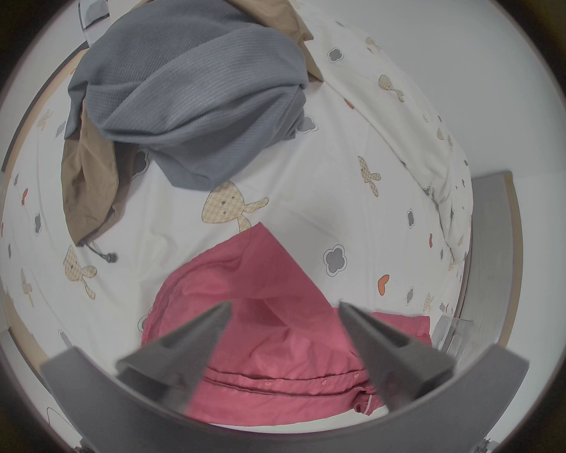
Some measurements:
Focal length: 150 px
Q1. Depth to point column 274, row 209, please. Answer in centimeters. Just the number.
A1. 19.8

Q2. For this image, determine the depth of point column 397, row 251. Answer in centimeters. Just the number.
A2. 28.4

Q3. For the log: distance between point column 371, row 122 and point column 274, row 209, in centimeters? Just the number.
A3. 33.7

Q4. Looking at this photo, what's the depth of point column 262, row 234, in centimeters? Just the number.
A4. 17.8

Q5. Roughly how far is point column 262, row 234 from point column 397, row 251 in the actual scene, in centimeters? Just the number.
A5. 29.6

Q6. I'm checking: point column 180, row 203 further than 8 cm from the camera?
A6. Yes

